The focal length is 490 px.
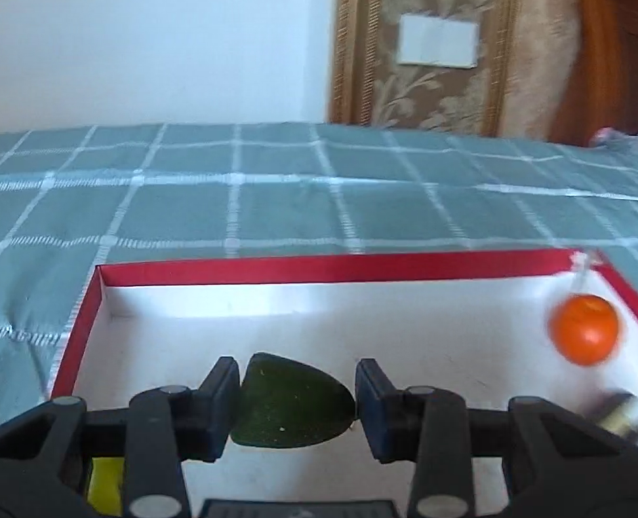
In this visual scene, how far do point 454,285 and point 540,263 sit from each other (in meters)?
0.067

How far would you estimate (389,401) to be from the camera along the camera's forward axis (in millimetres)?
105

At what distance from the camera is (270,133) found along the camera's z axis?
21.56 inches

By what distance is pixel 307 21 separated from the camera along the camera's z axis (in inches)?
30.88

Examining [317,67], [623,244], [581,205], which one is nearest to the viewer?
[623,244]

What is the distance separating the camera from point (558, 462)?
69 mm

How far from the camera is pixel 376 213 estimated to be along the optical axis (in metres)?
0.405

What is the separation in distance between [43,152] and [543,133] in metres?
1.096

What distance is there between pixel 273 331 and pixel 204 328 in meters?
0.037

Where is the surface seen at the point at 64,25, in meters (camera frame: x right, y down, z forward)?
(-0.397, -0.367, 0.628)

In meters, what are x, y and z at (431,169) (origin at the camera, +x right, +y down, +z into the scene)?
(0.118, -0.093, 0.499)

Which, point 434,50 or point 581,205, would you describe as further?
point 434,50

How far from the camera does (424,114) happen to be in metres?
0.879

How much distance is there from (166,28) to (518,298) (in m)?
0.677

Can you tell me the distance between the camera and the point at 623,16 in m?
0.931

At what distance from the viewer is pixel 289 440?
0.447 feet

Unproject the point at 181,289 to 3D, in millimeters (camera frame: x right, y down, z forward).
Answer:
(-75, 17, 261)

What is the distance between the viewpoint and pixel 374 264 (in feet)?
0.920

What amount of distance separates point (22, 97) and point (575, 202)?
802 millimetres

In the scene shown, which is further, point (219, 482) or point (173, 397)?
point (219, 482)

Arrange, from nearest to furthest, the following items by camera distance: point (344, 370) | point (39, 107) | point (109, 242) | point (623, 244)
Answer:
point (344, 370)
point (109, 242)
point (623, 244)
point (39, 107)

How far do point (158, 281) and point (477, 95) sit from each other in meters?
0.839

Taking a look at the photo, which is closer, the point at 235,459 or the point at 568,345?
the point at 235,459
